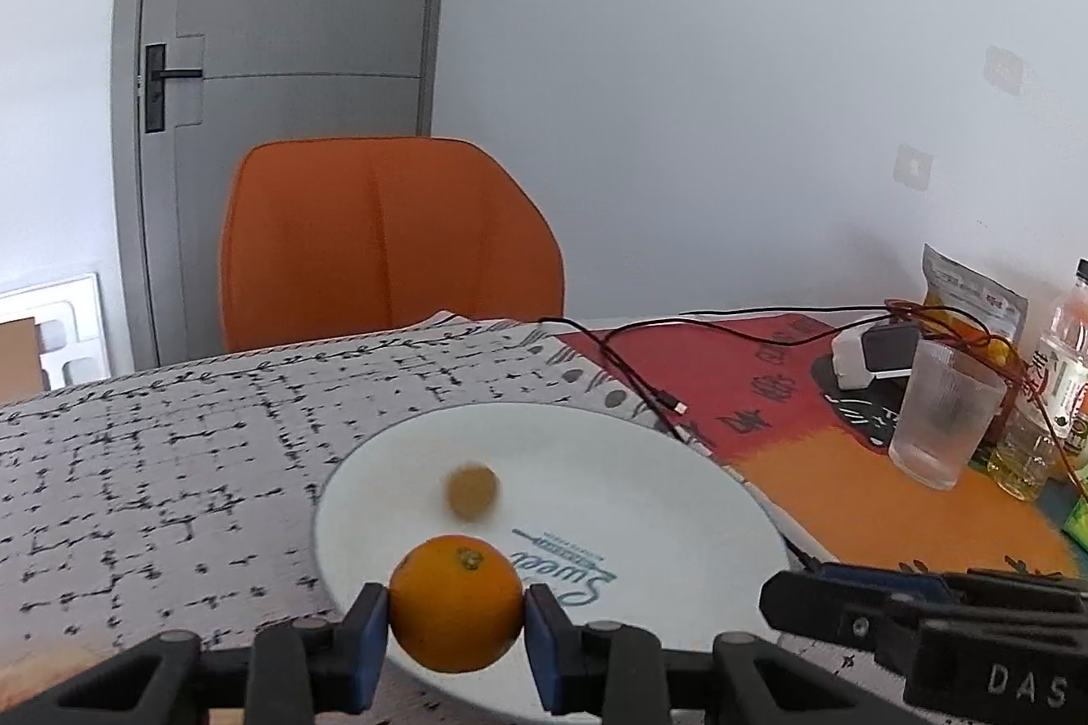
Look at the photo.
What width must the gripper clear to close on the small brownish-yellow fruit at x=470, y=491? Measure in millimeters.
About 28 millimeters across.

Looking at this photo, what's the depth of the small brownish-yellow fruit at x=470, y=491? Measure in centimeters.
29.2 centimeters, roughly.

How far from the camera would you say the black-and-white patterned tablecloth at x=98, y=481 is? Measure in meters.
Around 0.298 meters.

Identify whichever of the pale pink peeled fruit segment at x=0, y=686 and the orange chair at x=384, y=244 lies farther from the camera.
That would be the orange chair.

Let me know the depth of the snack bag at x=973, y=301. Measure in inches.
Around 18.5 inches.

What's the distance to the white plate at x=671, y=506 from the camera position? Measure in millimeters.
The camera is 295 millimeters from the white plate at x=671, y=506.

